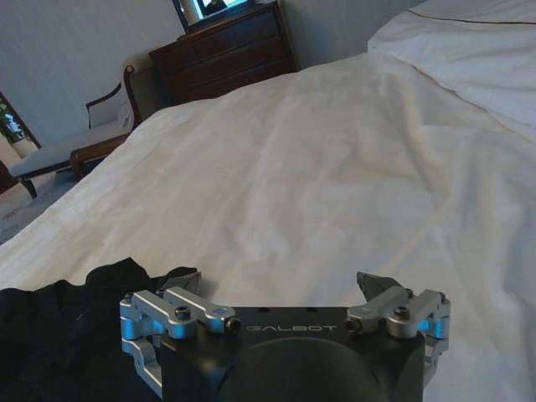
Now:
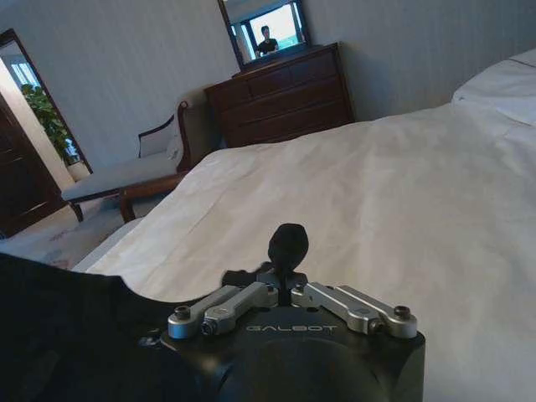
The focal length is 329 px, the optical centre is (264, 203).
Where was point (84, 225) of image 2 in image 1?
[38, 200]
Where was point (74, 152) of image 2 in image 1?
[17, 128]
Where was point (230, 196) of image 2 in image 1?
[170, 139]
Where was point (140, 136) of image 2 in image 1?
[87, 105]
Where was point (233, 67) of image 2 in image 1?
[178, 29]
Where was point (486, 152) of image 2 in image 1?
[369, 84]
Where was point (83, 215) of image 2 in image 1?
[36, 191]
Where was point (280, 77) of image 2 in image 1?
[225, 38]
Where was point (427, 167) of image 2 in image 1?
[325, 98]
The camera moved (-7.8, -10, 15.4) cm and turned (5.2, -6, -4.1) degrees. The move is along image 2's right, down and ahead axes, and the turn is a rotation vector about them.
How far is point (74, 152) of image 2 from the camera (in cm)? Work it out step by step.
Same point in image 1: (17, 128)
Lens distortion: small
Corrected for the turn = (17, 128) rotated by (-5.2, 6, 4.1) degrees = (75, 148)
Parallax in y = 148 − 152 = -4 px, too small to triangulate
Depth ≈ 488.5 cm
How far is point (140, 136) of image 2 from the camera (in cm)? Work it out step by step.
Same point in image 1: (87, 105)
Lens distortion: small
Corrected for the turn = (87, 105) rotated by (-5.2, 6, 4.1) degrees = (138, 130)
Parallax in y = 130 − 136 = -6 px, too small to triangulate
Depth ≈ 367.6 cm
